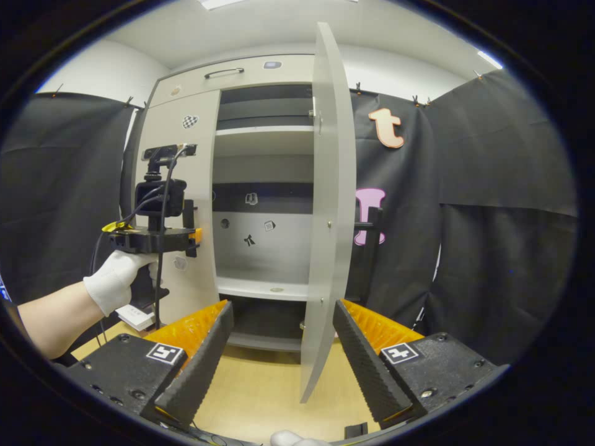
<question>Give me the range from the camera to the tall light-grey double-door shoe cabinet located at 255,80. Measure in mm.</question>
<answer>374 mm.</answer>
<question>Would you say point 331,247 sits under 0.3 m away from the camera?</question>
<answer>Yes.</answer>
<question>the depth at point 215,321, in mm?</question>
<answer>108 mm.</answer>
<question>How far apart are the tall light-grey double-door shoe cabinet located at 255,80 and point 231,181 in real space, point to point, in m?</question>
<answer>0.420 m.</answer>
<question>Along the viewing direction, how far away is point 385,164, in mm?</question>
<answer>890 mm.</answer>
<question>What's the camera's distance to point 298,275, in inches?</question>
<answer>27.6 in.</answer>
